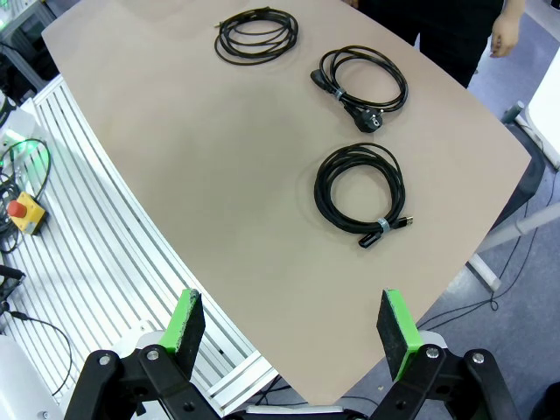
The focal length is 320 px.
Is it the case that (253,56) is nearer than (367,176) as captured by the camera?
No

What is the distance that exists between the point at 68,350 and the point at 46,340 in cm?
7.4

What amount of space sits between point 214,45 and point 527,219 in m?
1.045

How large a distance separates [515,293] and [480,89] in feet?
4.062

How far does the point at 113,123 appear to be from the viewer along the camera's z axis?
0.520 metres

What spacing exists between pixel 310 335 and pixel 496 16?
0.815 meters

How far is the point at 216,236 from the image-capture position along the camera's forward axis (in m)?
0.453

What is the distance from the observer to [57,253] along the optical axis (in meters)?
0.604

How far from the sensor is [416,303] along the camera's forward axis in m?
0.416

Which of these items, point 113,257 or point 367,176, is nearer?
point 367,176

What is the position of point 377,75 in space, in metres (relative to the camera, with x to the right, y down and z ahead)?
(0.178, -0.264, 0.528)

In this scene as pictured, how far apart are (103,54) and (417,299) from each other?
803 mm

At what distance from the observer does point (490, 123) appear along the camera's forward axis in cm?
49.7

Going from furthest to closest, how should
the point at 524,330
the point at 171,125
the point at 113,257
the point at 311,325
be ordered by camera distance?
the point at 524,330
the point at 113,257
the point at 171,125
the point at 311,325

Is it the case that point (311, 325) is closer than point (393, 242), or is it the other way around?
point (311, 325)

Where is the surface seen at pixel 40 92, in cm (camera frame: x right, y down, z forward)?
(-78.9, -41.2, 75.8)

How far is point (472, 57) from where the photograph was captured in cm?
68.9

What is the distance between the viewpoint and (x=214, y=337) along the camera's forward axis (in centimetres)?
54.9

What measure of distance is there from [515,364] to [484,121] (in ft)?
4.442

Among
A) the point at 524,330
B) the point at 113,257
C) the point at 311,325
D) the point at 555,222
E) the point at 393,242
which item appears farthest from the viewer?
the point at 555,222

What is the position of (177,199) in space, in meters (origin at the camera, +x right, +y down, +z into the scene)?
(-0.161, -0.028, 0.471)

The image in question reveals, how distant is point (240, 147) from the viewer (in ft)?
1.616

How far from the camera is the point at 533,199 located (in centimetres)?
139.0
